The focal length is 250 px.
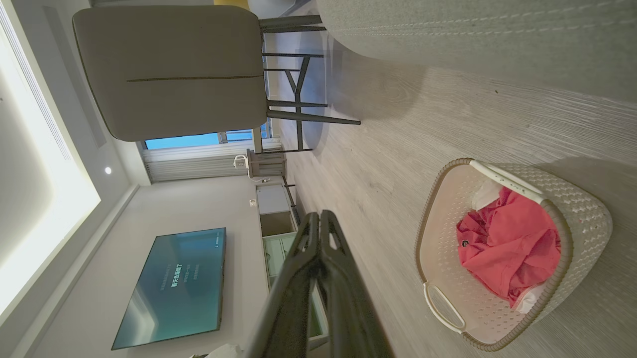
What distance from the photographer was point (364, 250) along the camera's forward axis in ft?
3.916

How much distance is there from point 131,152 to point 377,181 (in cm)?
375.7

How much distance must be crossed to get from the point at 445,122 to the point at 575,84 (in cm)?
49.1

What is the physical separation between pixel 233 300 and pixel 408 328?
1582 mm

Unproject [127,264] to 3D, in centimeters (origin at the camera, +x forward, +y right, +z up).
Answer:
(231.0, -183.0, -84.8)

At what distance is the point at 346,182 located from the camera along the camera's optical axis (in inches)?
52.01

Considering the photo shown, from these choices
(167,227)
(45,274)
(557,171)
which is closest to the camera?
(557,171)

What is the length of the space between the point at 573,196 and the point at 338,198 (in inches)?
47.09

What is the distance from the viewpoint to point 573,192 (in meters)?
0.326

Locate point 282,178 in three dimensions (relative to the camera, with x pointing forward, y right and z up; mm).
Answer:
(3635, -515, -14)

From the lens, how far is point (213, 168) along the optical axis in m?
3.716

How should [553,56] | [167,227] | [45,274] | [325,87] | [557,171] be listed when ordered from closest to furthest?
[553,56] < [557,171] < [325,87] < [45,274] < [167,227]

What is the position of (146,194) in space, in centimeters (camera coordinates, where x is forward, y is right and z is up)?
(339.2, -240.3, -23.7)

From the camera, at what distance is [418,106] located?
2.275 ft

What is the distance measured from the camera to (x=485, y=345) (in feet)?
1.227

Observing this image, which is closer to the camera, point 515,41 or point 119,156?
point 515,41

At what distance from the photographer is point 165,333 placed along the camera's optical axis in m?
1.658

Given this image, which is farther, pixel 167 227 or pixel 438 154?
pixel 167 227

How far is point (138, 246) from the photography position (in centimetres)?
251.6

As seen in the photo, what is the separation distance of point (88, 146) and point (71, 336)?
206.0 cm

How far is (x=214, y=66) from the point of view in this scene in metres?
0.814

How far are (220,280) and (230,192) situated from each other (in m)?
1.579

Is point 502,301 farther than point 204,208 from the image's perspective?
No
